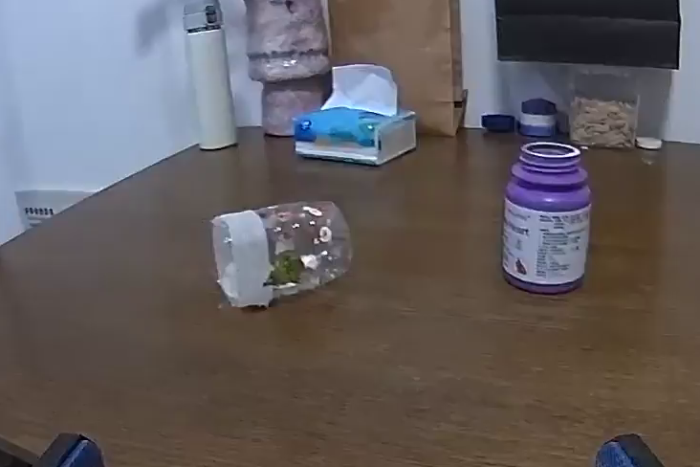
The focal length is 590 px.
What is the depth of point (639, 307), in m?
0.375
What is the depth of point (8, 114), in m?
1.299
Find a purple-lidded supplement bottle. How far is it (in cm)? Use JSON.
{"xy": [547, 216], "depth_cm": 38.1}
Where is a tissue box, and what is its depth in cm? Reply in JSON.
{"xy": [345, 134], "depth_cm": 73.0}
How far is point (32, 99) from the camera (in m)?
1.247
